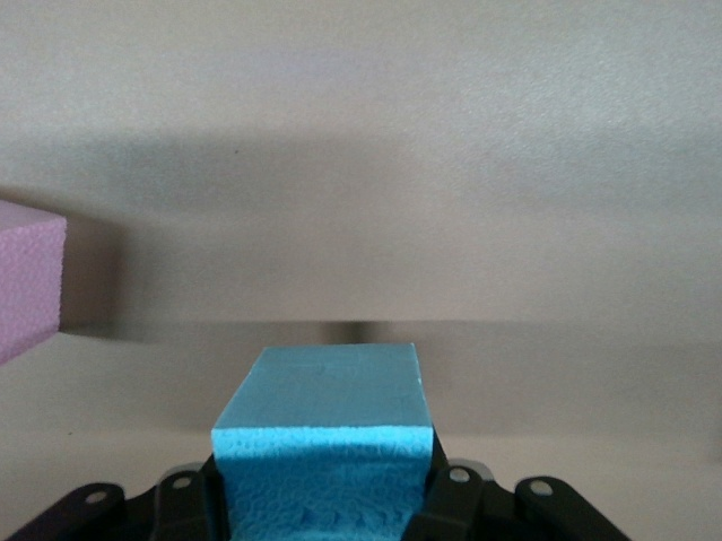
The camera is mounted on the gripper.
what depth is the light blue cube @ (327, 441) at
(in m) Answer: 0.112 m
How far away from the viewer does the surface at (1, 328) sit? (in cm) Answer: 17.8 cm
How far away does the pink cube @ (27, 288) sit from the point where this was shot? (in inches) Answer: 7.3 in
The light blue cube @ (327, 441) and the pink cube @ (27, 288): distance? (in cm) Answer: 15.8 cm
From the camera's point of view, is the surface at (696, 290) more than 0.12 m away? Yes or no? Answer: yes
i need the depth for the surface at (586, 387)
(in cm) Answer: 21.0 cm
